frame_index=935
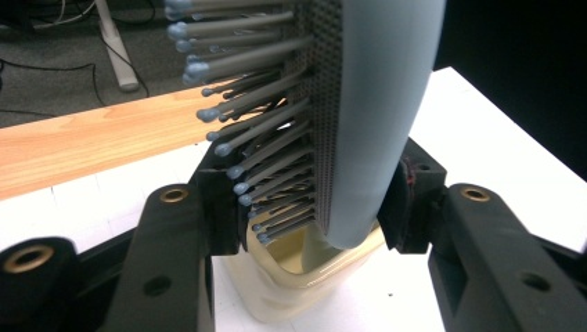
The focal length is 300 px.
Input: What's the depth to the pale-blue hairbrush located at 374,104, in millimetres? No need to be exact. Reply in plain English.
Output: The depth of the pale-blue hairbrush located at 374,104 is 61 mm.
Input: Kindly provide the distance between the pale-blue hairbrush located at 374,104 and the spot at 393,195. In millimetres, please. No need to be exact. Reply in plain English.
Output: Measured in 3D, the distance from the pale-blue hairbrush located at 374,104 to the spot at 393,195 is 40 mm.
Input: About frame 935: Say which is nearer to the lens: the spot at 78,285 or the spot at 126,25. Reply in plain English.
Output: Weighing the spot at 78,285 against the spot at 126,25 for camera distance, the nearer is the spot at 78,285.
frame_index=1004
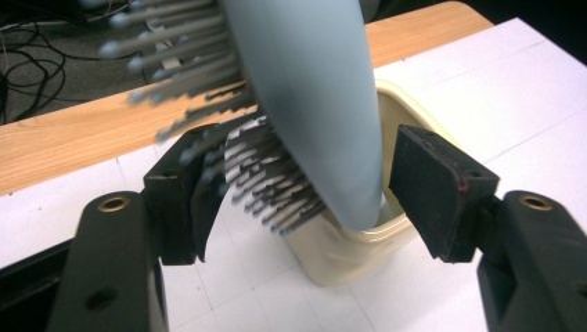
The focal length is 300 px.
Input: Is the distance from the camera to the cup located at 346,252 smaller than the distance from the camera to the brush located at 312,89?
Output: no
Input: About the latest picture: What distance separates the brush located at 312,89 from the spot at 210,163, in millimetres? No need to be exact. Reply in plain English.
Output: In the real scene, the brush located at 312,89 and the spot at 210,163 are separated by 38 mm, point to point.
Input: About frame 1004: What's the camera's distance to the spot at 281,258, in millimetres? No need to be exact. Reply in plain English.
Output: The distance from the camera to the spot at 281,258 comes out to 222 mm.
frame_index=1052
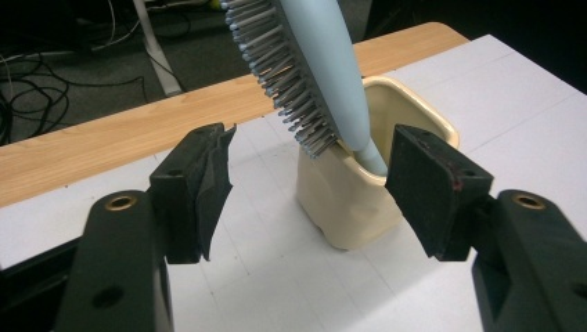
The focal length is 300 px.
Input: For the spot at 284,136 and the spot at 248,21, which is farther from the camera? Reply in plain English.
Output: Of the two, the spot at 284,136 and the spot at 248,21, the farther is the spot at 284,136.
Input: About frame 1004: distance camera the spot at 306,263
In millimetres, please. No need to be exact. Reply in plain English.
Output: The range from the camera to the spot at 306,263 is 195 mm.
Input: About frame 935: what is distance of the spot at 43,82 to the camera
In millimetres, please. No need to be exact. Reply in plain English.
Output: The distance between the lens and the spot at 43,82 is 1148 mm.
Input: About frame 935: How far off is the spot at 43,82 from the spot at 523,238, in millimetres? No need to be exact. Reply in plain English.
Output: The straight-line distance between the spot at 523,238 and the spot at 43,82 is 1520 mm.
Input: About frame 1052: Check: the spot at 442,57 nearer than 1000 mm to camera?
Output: yes
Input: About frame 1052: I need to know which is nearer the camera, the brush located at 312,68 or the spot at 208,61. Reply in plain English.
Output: From the camera's viewpoint, the closer of the brush located at 312,68 and the spot at 208,61 is the brush located at 312,68.
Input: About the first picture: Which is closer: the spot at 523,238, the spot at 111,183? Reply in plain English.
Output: Between the spot at 111,183 and the spot at 523,238, the nearer to the camera turns out to be the spot at 523,238.
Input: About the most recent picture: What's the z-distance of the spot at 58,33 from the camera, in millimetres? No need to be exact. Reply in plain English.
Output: The camera sees the spot at 58,33 at a depth of 1271 mm.
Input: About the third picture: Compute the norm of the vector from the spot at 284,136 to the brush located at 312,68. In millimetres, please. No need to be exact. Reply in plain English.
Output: A straight line from the spot at 284,136 to the brush located at 312,68 would be 207 mm long.
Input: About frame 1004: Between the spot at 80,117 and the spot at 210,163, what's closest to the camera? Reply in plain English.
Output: Looking at the spot at 80,117 and the spot at 210,163, what sits nearer the lens is the spot at 210,163.
